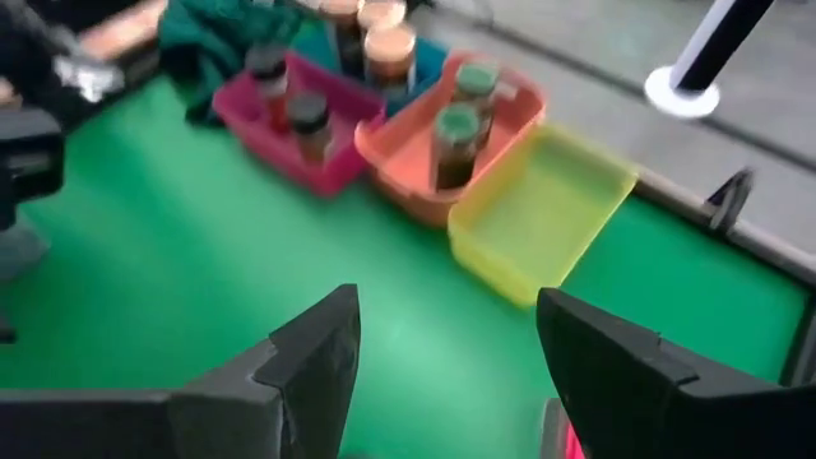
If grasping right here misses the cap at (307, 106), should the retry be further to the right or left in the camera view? left
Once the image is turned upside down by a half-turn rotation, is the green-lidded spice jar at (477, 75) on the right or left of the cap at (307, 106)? left
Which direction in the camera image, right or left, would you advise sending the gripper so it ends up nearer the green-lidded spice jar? right
